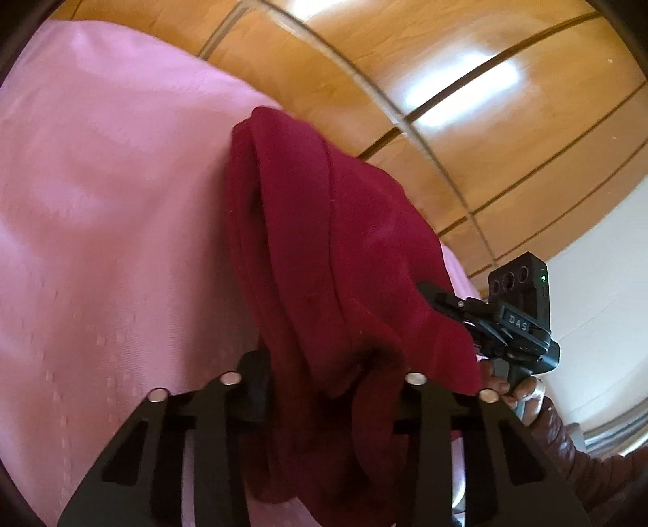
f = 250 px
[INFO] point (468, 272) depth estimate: 33.6 in
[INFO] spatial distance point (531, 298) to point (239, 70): 21.0 in
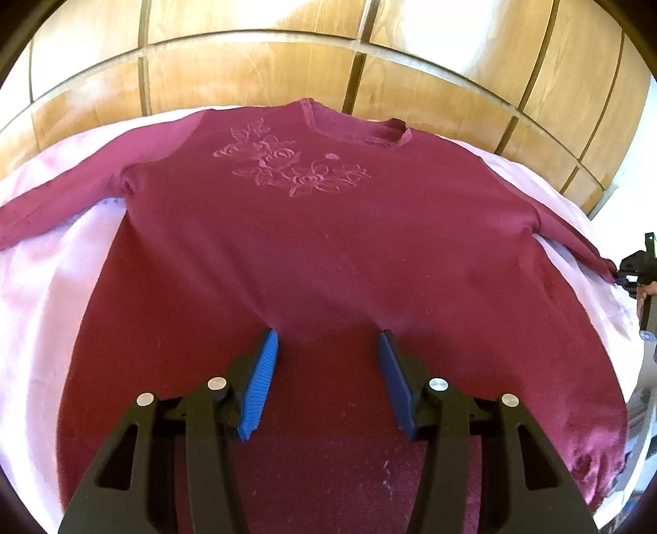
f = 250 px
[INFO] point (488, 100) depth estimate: 13.4 in
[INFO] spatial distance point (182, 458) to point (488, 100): 24.7 in
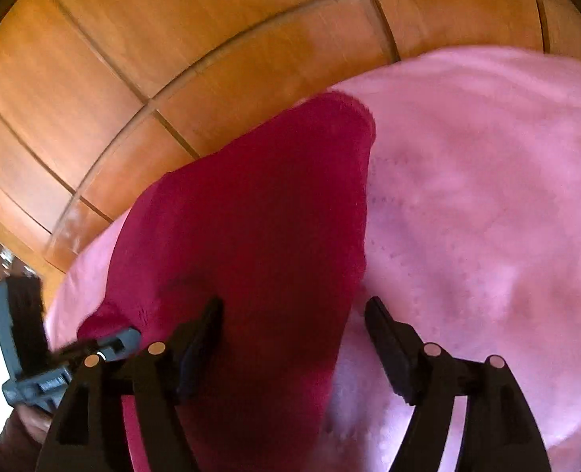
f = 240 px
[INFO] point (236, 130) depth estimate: 14.9 in
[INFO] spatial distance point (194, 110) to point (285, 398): 16.2 in
